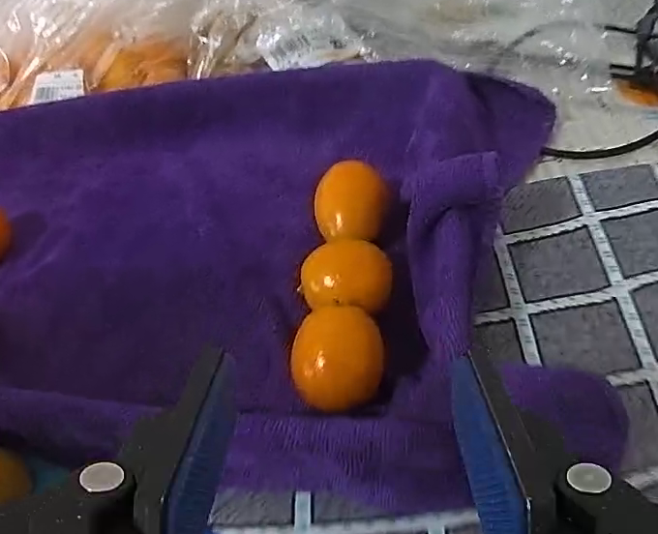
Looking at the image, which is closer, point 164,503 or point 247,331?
point 164,503

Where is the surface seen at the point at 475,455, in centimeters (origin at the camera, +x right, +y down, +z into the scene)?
(2.5, 3.3, 9.7)

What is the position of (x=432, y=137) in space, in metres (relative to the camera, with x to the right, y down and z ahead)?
(0.046, -0.057, 0.258)

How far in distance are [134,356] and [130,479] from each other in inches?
6.76

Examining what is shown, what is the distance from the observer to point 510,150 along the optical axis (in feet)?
0.941

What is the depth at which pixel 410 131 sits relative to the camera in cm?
29.0

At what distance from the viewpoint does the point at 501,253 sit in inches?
9.70

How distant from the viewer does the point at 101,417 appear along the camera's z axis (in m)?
0.183

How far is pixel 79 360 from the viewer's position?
24.2cm

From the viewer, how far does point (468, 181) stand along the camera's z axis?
0.212 m

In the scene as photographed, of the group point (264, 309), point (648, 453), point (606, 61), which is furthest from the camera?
point (606, 61)

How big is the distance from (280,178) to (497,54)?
155 millimetres

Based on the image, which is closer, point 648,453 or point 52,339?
point 648,453

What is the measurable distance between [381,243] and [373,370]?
0.075 meters

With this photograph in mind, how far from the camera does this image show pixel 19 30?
38.4 centimetres

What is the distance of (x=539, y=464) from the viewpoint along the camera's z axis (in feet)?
0.274

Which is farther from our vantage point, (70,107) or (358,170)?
(70,107)

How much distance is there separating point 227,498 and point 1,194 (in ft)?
0.847

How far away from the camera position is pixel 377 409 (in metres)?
0.201

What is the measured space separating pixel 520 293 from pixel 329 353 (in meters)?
0.086

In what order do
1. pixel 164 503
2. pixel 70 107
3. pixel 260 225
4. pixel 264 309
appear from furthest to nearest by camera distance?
pixel 70 107 > pixel 260 225 > pixel 264 309 > pixel 164 503

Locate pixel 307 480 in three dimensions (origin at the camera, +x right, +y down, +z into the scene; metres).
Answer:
(-0.007, 0.068, 0.182)

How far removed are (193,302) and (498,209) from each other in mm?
133
